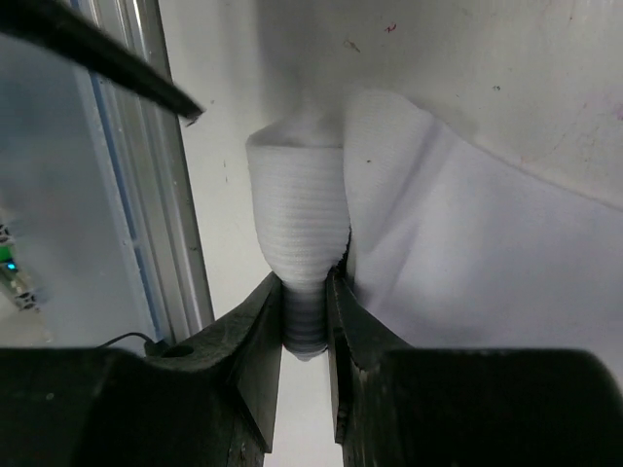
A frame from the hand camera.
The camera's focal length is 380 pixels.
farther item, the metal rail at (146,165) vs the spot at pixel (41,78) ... spot at pixel (41,78)
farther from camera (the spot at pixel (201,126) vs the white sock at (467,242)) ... spot at pixel (201,126)
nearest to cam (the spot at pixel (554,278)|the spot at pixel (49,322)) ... spot at pixel (554,278)
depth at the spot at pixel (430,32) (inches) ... 4
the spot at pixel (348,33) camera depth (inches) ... 5
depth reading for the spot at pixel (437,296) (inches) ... 5
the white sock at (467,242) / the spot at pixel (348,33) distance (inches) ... 3
